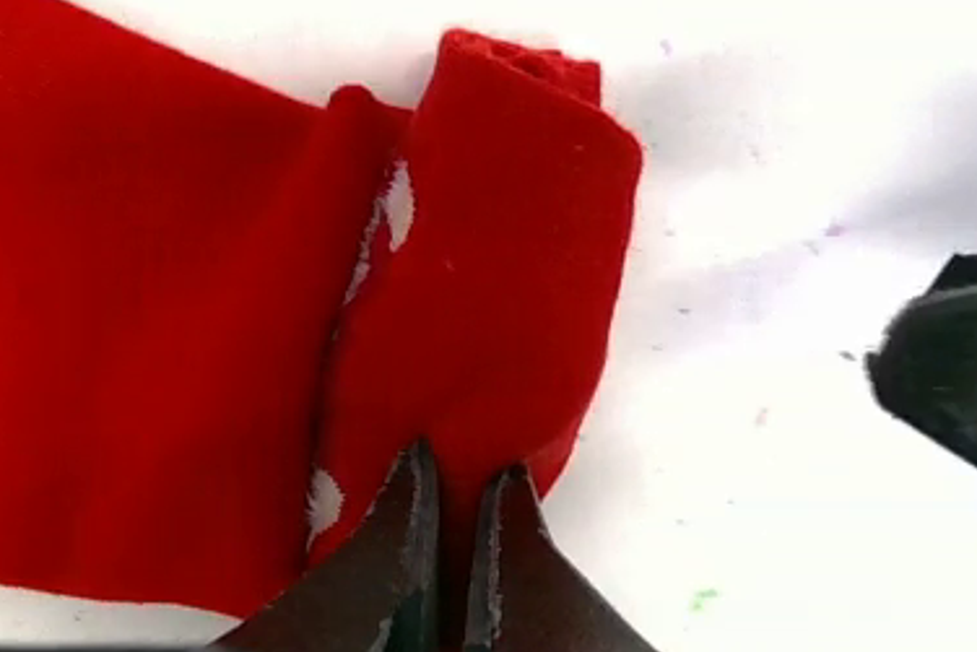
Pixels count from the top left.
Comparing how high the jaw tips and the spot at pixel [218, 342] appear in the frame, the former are lower.
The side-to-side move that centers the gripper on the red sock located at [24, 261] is 6.0 cm to the left.
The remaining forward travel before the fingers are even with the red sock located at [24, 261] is 1.4 cm.
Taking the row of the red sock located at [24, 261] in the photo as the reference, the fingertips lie below it.
